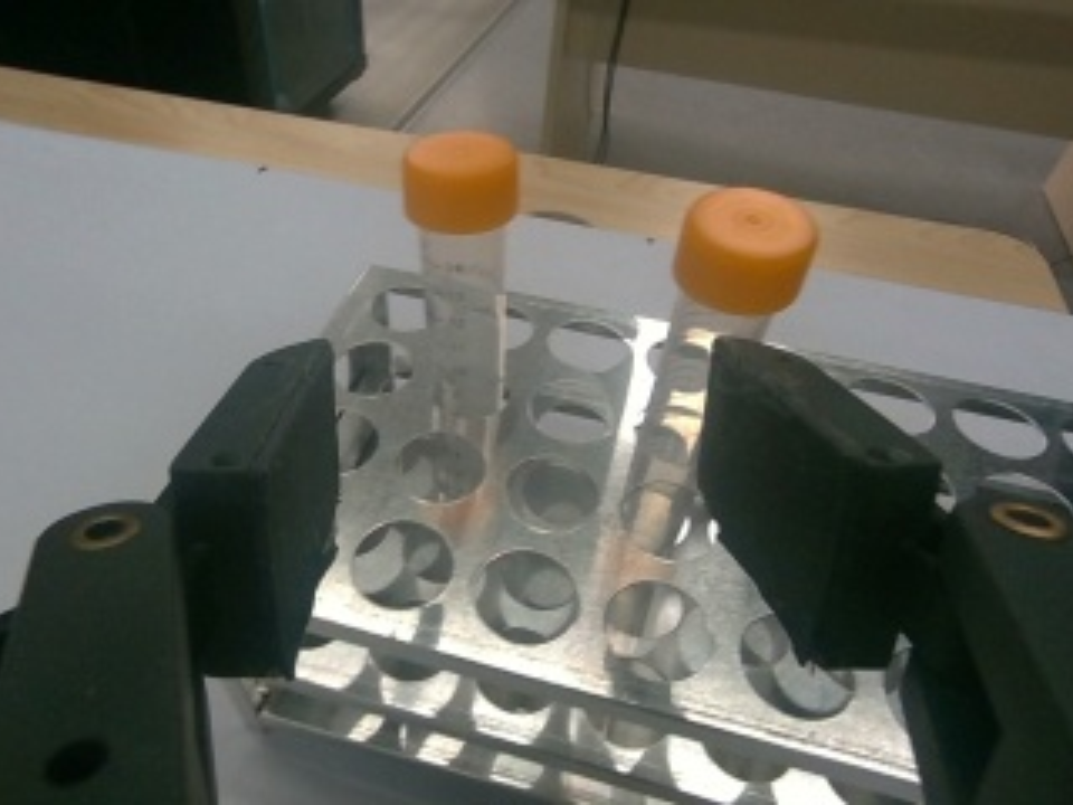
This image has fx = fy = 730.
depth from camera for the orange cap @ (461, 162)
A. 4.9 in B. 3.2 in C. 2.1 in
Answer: A
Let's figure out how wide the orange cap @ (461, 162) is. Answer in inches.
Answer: 0.8 in.
